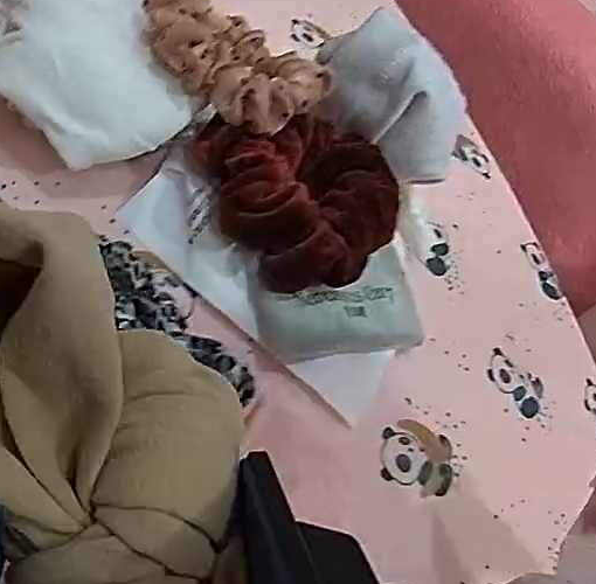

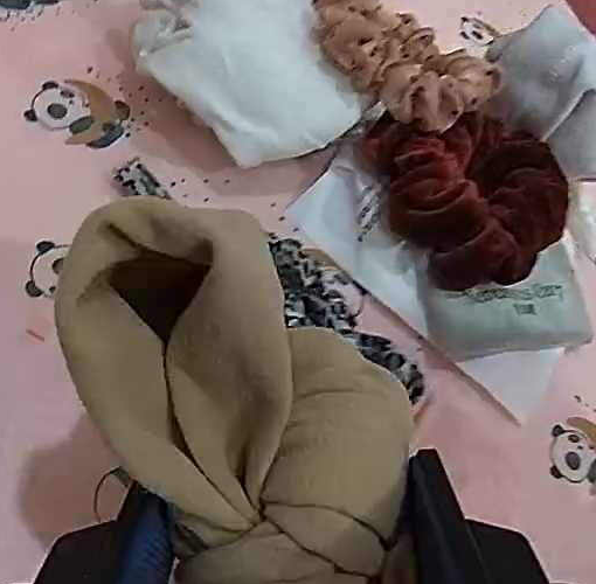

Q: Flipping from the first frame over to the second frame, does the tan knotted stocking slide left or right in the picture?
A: Right
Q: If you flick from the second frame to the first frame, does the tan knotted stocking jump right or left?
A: Left
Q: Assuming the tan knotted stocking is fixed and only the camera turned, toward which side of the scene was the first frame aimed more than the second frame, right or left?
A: Right
